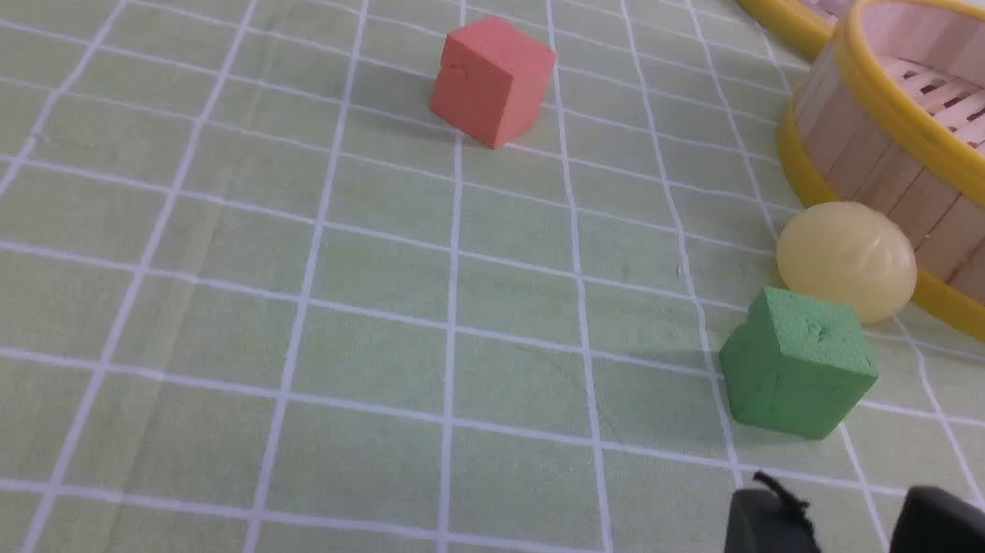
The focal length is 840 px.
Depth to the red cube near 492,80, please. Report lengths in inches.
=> 13.1 in.
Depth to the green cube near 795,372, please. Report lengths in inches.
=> 10.5 in.
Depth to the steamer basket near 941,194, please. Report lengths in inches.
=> 13.5 in.
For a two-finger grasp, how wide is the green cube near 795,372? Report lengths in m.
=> 0.051 m.
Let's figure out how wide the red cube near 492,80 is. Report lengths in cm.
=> 4.8 cm.
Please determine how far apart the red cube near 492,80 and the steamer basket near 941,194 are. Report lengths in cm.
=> 18.6 cm.
